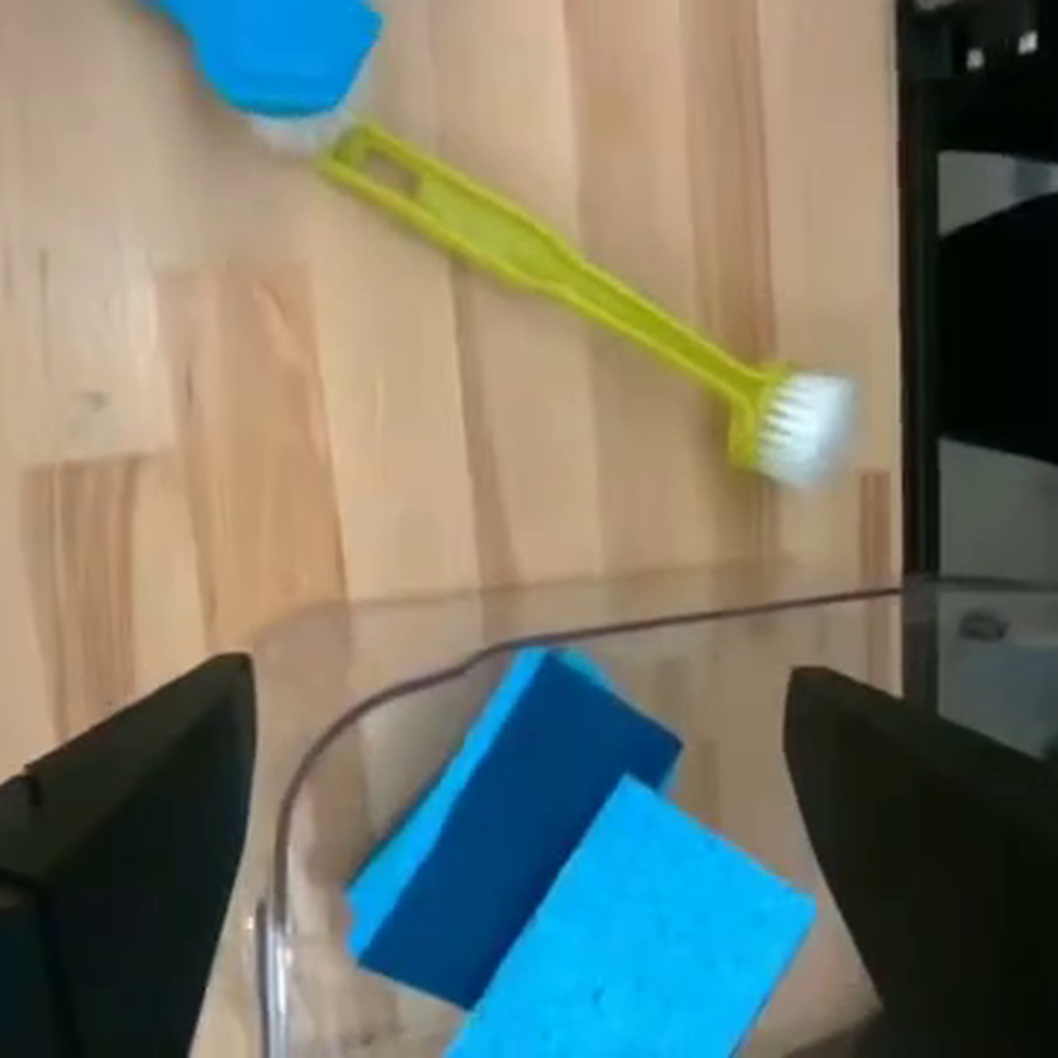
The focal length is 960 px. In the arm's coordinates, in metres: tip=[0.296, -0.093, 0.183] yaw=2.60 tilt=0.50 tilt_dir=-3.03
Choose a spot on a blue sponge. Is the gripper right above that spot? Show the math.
Blue sponge: at (639, 974)
Spot straight below the gripper: (236, 575)
Offset right in the picture: about 0.100 m
Offset up in the picture: about -0.115 m
Picture right, in the arm's axes = (cos(yaw), sin(yaw)) = (cos(2.60), sin(2.60)) = (-0.857, 0.516)
Picture up, in the arm's axes = (-sin(yaw), cos(yaw)) = (-0.516, -0.857)
Move = offset right * picture right + offset up * picture up = 0.100 * (-0.857, 0.516) + (-0.115) * (-0.516, -0.857) = (-0.026, 0.150) m
Target = tip + move = (0.296, -0.093) + (-0.026, 0.150) = (0.270, 0.057) m
Length of the move = sqrt((-0.026)^2 + 0.150^2) = 0.152 m
Lined up (within 0.02 m)? 0.152 >= 0.02, so no
